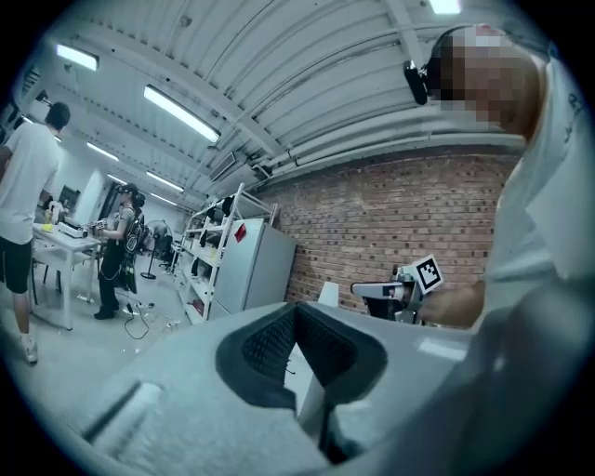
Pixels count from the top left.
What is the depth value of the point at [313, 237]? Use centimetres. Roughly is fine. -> The depth is 157 centimetres.
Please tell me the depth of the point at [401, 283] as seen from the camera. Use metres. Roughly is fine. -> 0.23 metres from the camera.
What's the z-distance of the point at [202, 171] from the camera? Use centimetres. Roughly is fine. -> 277 centimetres, roughly.
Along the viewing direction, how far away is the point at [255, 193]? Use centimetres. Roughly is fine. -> Around 276 centimetres.
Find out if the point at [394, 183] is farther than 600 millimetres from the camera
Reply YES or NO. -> YES
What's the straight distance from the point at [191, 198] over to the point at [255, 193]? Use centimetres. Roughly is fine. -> Estimated: 337 centimetres.
